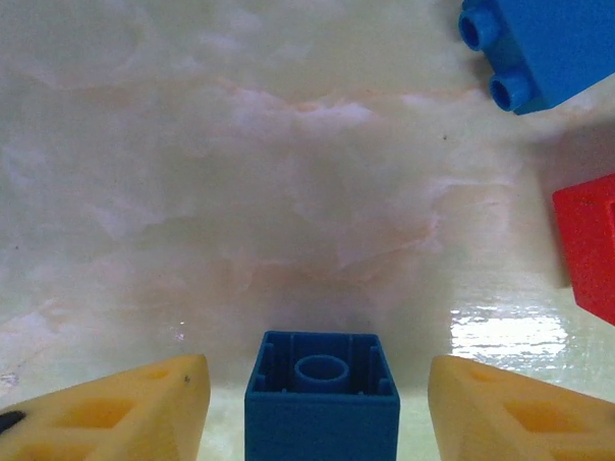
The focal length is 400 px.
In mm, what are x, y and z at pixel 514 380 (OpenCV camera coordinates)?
(40, 29, 76)

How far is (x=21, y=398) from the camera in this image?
11.8cm

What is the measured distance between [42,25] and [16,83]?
0.016 m

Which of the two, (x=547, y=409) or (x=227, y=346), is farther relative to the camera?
(x=227, y=346)

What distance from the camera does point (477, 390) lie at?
0.235 ft

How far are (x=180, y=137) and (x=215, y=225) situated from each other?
0.080 feet

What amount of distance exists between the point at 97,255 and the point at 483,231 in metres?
0.105

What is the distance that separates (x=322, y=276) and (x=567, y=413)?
0.061 m

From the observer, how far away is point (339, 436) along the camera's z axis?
0.081 meters

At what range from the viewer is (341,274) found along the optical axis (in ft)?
0.357

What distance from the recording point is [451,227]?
0.348 feet

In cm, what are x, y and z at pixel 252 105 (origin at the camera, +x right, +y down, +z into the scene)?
(-1.4, -3.2, 10.2)

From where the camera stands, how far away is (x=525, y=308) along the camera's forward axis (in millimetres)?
109

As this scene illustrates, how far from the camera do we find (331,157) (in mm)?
104

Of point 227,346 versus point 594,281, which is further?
point 227,346

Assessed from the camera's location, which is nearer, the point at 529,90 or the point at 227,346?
the point at 529,90

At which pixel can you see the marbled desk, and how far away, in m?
[292,184], 0.105 m

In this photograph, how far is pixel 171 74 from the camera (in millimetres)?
101

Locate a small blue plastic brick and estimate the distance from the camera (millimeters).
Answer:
(323, 414), 80 millimeters
